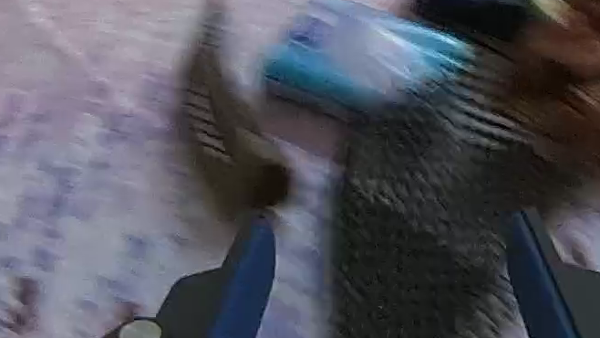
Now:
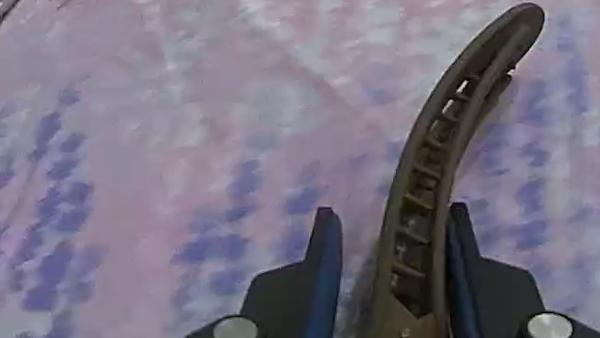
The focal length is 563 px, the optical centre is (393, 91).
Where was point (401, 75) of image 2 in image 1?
[112, 49]
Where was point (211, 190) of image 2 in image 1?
out of view
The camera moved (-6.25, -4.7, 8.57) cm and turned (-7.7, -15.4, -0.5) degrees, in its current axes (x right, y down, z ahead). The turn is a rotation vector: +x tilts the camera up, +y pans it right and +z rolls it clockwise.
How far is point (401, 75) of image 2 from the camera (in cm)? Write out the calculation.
Same point in image 1: (112, 49)
Lens distortion: too large to triangulate
Estimated depth ~ 16.3 cm
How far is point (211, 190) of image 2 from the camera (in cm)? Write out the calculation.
Same point in image 1: out of view, so can't triangulate
Estimated depth ~ 14.2 cm
